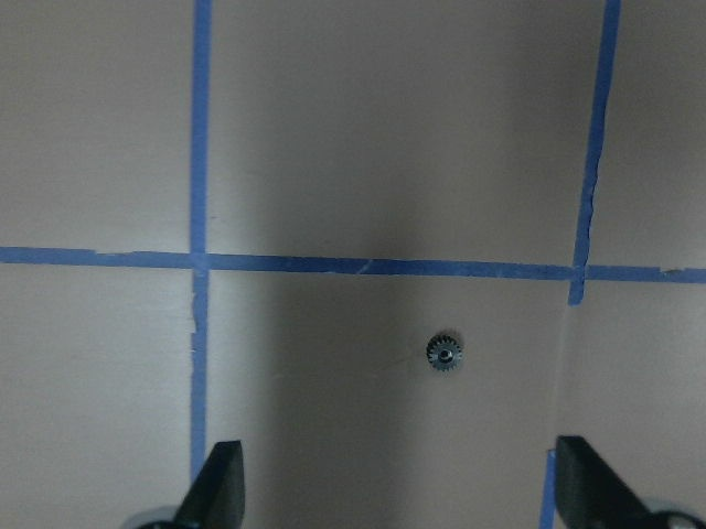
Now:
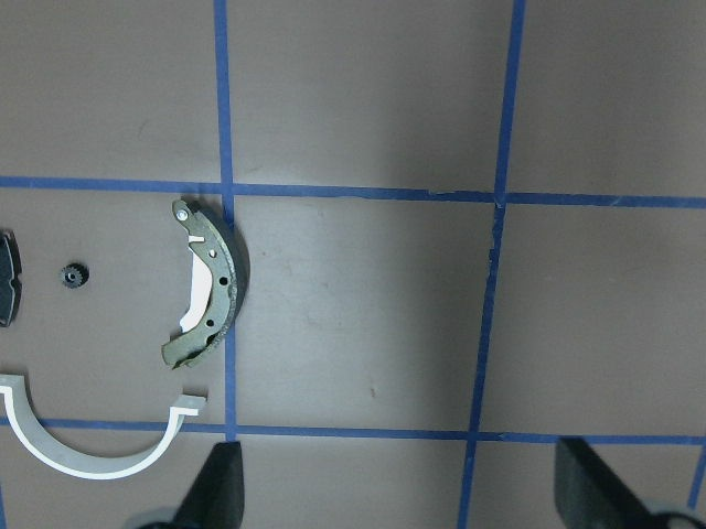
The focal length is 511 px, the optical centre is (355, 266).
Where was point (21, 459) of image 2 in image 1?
out of view
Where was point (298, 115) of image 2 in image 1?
out of view
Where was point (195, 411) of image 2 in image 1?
out of view
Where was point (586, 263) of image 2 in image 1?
[332, 354]
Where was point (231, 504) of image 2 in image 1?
on the gripper
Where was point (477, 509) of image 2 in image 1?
out of view
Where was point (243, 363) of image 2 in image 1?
out of view
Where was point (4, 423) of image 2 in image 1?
out of view
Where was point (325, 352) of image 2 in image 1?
out of view
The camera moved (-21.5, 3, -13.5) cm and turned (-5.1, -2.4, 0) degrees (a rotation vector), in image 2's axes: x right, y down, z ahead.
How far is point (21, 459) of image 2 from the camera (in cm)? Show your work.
Same point in image 1: out of view, so can't triangulate
Estimated depth ≈ 51.7 cm
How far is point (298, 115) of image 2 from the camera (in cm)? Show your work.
Same point in image 1: out of view, so can't triangulate
Estimated depth ≈ 44.1 cm
